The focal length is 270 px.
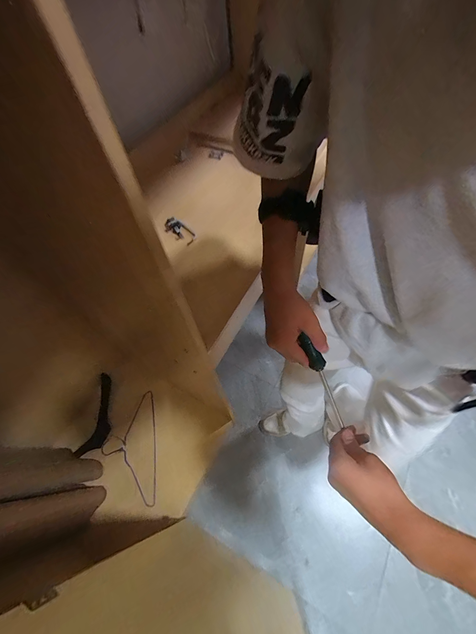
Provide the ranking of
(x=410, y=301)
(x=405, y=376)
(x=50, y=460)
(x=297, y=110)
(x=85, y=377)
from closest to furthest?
(x=297, y=110) → (x=410, y=301) → (x=405, y=376) → (x=50, y=460) → (x=85, y=377)

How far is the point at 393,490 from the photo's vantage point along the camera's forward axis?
0.299 m

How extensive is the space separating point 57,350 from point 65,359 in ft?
0.198

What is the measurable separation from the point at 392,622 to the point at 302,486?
0.426 metres

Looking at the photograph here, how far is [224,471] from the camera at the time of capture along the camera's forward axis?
1.039 m

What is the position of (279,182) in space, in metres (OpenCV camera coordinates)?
(0.054, -0.175, 0.352)

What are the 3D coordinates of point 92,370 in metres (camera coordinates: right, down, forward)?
(-0.629, 0.231, 1.175)

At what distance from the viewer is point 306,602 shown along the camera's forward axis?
2.839 ft

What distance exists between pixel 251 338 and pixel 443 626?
1.108 m

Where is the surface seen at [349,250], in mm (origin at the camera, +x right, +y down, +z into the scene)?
(123, -74, 300)

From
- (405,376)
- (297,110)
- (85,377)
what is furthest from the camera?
(85,377)

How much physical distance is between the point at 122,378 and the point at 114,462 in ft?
1.039

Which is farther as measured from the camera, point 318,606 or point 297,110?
point 318,606

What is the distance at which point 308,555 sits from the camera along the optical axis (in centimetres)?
92.6

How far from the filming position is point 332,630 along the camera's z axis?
836mm

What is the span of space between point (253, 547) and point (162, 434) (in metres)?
0.504

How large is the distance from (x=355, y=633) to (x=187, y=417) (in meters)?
0.849

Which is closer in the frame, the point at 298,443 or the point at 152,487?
the point at 152,487

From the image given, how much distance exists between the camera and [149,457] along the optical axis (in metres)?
1.045

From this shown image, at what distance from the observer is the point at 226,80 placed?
1066mm

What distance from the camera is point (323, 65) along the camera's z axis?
0.223m

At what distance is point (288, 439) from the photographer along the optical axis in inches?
43.27

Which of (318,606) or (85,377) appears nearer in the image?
(318,606)
